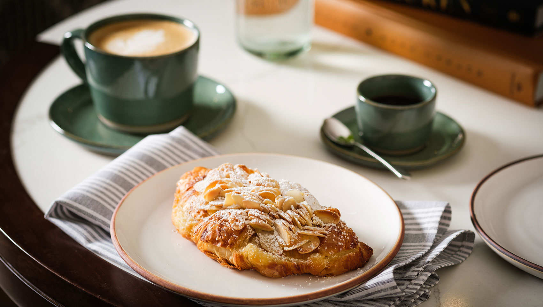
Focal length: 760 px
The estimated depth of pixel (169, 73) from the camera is 66.2 cm.
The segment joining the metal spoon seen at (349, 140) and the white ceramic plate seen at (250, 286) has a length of 20.3 cm.
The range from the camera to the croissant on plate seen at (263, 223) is 49.6 cm.
